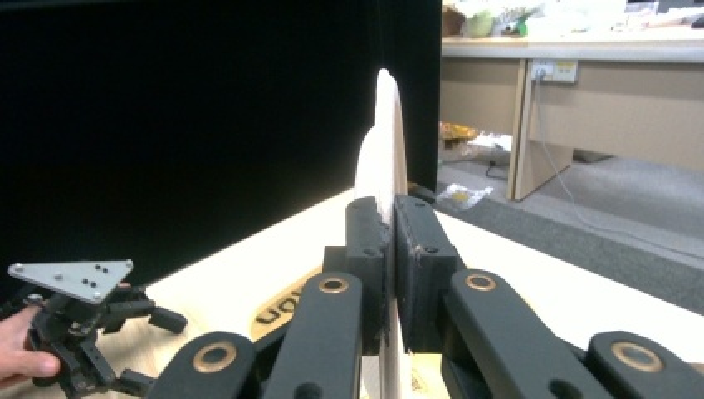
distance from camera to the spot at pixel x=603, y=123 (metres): 1.38
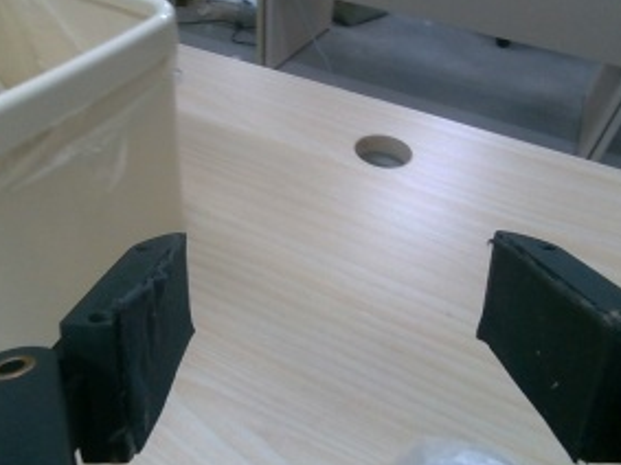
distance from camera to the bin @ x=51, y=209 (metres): 0.20
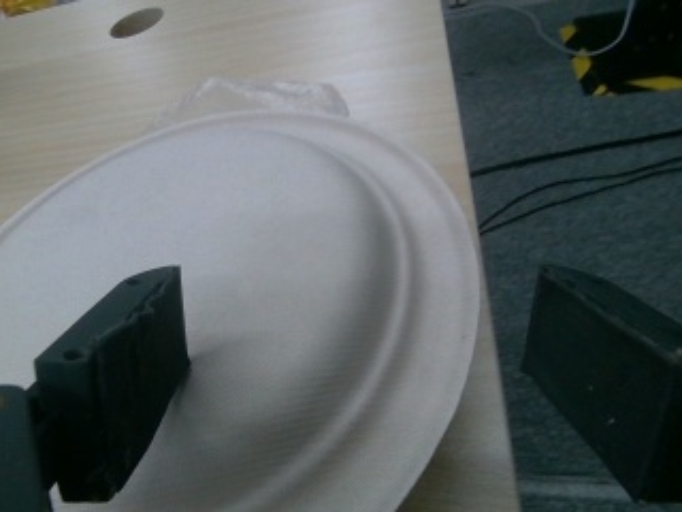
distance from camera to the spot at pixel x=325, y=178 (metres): 0.15
